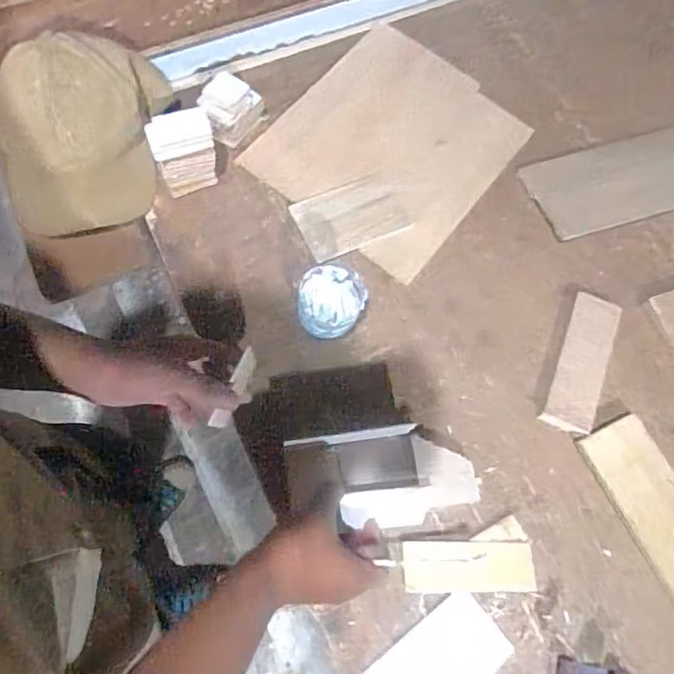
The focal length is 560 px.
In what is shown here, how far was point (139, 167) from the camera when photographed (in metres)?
0.644

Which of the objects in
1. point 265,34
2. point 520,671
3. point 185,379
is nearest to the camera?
point 185,379

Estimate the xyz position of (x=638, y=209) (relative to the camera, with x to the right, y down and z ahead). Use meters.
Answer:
(0.356, -0.150, 0.711)

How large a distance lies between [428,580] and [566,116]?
60.5cm

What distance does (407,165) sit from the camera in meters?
0.710

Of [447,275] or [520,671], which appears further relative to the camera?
[447,275]

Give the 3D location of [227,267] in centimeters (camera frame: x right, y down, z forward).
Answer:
(-13.0, -8.0, 65.0)

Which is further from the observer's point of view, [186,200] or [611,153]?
[611,153]

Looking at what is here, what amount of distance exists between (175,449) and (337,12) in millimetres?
989

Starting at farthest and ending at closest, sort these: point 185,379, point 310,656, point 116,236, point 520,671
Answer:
point 310,656, point 116,236, point 520,671, point 185,379

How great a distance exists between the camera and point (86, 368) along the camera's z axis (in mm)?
438

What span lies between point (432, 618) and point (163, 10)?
79.8 centimetres

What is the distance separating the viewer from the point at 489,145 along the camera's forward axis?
737mm

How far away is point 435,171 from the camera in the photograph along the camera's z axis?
0.710 metres

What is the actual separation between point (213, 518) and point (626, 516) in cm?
93.1

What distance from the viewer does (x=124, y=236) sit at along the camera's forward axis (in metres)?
0.640

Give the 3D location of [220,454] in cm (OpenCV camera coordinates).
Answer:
(-28.7, 28.7, 132.7)

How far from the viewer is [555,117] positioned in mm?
770

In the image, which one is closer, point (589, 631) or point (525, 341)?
point (589, 631)

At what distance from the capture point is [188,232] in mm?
654

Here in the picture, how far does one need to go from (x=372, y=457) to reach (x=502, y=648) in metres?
0.213

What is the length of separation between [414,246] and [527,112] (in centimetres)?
26.2

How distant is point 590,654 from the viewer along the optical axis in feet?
1.792
